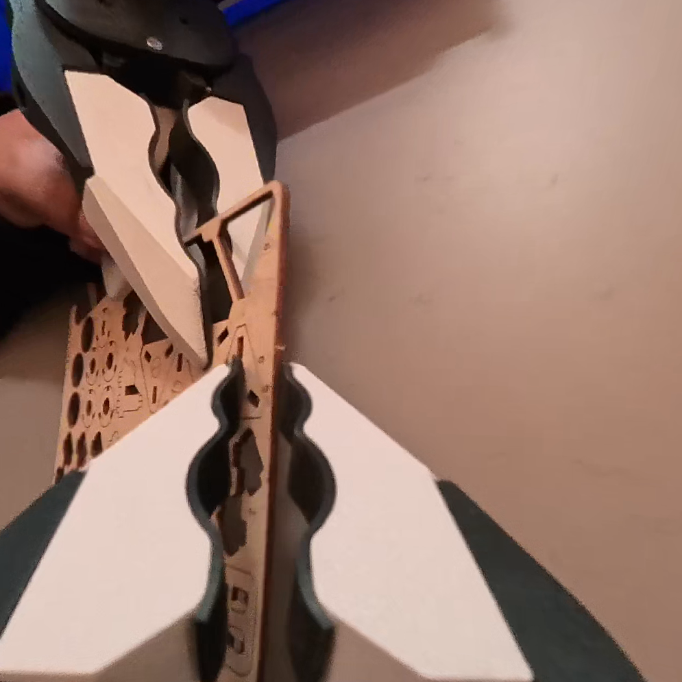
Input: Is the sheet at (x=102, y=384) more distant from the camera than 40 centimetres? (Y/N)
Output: N
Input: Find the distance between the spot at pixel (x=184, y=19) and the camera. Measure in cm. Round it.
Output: Maybe 22 centimetres.
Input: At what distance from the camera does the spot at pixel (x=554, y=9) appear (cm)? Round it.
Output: Somewhere near 28 centimetres.
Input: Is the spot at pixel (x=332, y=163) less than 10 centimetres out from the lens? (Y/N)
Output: N
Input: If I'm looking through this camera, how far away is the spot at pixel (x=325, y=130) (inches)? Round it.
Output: I'd say 11 inches.
